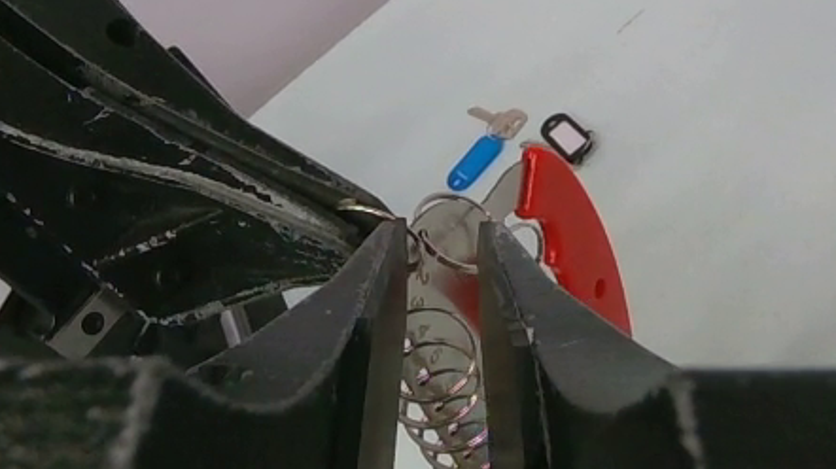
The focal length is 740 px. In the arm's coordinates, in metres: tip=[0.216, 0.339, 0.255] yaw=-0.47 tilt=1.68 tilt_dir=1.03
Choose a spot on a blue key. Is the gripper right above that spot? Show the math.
Blue key: pixel (488, 146)
Spot straight below the gripper: (453, 254)
Error right in the image ≈ -0.086 m (measured parallel to the ground, though from here the point appears right of the landing spot)
Error up in the image ≈ 0.277 m
Image right, in the arm's axes = (cos(yaw), sin(yaw)) = (cos(-0.47), sin(-0.47)) = (0.892, -0.453)
Image up, in the arm's axes = (-sin(yaw), cos(yaw)) = (0.453, 0.892)
Move = error right × image right + error up × image up = -0.086 × (0.892, -0.453) + 0.277 × (0.453, 0.892) = (0.049, 0.286) m
Goal = tip + move = (0.216, 0.339) + (0.049, 0.286) = (0.265, 0.625) m
Length of the move = √(0.049² + 0.286²) = 0.290 m
Lined up (within 0.02 m)? 0.290 ≥ 0.02, so no
